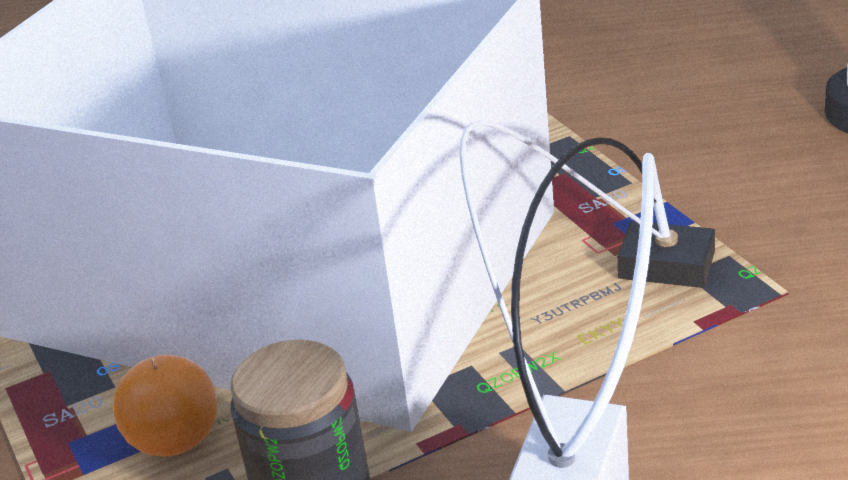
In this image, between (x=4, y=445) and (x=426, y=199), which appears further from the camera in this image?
(x=4, y=445)

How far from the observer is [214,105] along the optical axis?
1.349m

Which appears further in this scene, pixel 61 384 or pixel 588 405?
pixel 61 384

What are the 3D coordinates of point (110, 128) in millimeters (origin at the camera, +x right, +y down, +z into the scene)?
(-288, -102, 1300)

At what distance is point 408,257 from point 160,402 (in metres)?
0.205

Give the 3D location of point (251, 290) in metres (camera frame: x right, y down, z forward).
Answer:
(-0.125, 0.037, 1.024)

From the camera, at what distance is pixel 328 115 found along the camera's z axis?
1.295 m

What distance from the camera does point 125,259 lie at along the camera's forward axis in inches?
41.93

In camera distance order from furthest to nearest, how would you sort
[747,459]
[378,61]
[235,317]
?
[378,61] > [235,317] > [747,459]

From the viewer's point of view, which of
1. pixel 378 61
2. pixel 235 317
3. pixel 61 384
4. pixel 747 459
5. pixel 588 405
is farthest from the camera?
pixel 378 61

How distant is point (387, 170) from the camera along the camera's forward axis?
0.932 meters

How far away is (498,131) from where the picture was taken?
3.616 feet

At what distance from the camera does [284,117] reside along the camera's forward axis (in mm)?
1320

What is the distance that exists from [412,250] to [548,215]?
28.1cm

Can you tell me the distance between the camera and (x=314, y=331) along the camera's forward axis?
40.18 inches

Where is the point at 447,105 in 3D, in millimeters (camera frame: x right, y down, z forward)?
(17, -95, 1004)

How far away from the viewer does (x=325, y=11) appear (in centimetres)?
123.0

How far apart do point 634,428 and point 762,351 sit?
12.9cm

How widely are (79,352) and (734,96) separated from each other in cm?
67.4

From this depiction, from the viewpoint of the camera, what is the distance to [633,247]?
1152 mm

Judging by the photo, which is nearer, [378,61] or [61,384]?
[61,384]

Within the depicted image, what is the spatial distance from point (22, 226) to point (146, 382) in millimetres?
180

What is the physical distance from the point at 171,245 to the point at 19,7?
851mm
